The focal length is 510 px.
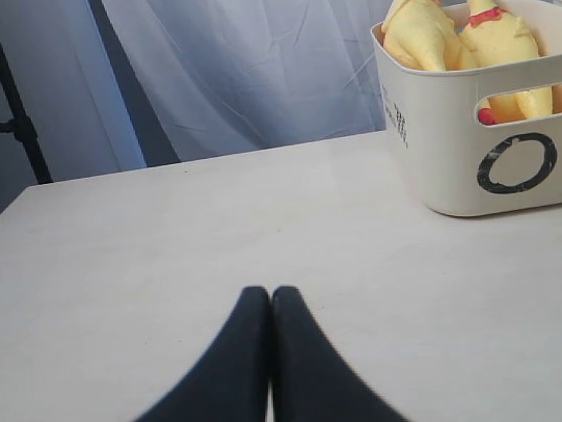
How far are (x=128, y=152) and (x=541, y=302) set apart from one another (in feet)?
3.025

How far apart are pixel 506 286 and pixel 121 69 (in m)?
0.797

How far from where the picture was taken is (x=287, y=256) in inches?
18.76

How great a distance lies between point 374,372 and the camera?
0.348 metres

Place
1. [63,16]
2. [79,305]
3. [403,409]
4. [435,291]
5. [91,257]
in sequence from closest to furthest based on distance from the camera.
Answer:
[403,409]
[435,291]
[79,305]
[91,257]
[63,16]

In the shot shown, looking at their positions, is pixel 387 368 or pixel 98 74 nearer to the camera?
pixel 387 368

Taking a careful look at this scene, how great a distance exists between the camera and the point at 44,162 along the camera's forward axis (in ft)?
2.722

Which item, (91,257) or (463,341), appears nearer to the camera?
(463,341)

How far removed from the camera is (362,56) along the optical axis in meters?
0.783

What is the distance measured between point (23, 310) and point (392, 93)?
1.353 feet

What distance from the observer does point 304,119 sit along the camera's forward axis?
865 millimetres

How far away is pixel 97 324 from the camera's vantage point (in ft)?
1.449

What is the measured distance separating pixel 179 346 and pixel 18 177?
2.813ft

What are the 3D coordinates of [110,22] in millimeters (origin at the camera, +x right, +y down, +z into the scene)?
(-297, -329, 876)

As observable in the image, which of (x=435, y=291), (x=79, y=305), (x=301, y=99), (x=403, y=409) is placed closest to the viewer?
(x=403, y=409)

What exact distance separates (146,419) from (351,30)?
76.7 cm

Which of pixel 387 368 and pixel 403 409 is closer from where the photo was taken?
pixel 403 409

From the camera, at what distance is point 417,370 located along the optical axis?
1.127 feet

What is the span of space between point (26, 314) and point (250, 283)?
0.211 metres

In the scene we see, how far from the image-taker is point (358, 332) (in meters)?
0.381

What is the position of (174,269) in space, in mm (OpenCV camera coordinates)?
(-102, 56, 490)

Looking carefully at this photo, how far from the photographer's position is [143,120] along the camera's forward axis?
3.301 feet

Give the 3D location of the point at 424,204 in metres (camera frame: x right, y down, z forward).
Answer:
(0.137, -0.007, 0.494)
